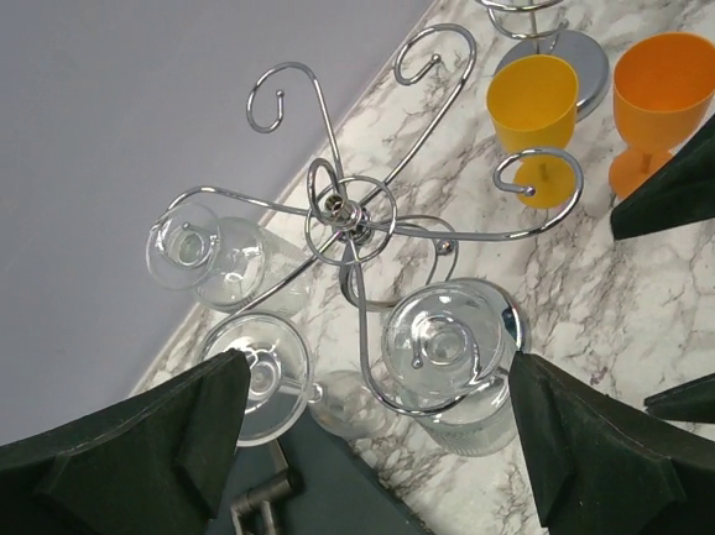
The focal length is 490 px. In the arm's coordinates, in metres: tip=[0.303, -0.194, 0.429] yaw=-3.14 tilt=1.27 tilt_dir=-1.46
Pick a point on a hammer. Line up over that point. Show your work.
Hammer: at (285, 484)
Where the gripper would land: (439, 403)
Gap right in the picture ~ -0.240 m
Gap up in the picture ~ -0.031 m
Picture right, in the arm's axes = (cos(yaw), sin(yaw)) = (cos(-3.14), sin(-3.14)) = (-1.000, -0.002)
Picture up, in the arm's axes = (-sin(yaw), cos(yaw)) = (0.002, -1.000)
Move = gap right * picture right + gap up * picture up = -0.240 * (-1.000, -0.002) + (-0.031) * (0.002, -1.000) = (0.240, 0.031) m
New position = tip + move = (0.303, -0.194) + (0.240, 0.031) = (0.543, -0.163) m
Length of the move = sqrt(0.240**2 + 0.031**2) = 0.242 m
Lined up before the move (within 0.02 m)? 0.242 >= 0.02, so no
